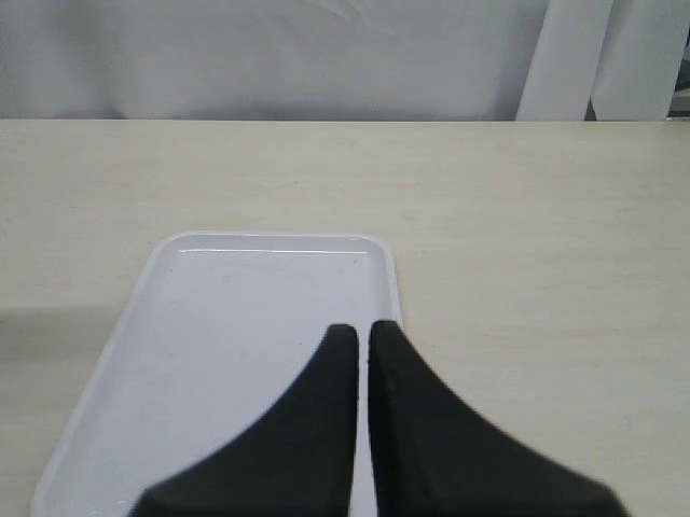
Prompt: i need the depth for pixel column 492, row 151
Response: 58.8 centimeters or so.

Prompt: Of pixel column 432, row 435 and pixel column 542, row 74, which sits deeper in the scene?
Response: Probably pixel column 542, row 74.

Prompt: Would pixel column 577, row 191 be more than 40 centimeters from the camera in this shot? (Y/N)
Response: Y

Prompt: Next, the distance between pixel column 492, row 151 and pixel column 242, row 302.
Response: Around 34.2 centimeters.

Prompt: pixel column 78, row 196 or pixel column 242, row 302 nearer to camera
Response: Pixel column 242, row 302 is nearer the lens.

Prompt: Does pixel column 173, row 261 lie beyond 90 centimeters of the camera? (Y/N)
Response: N

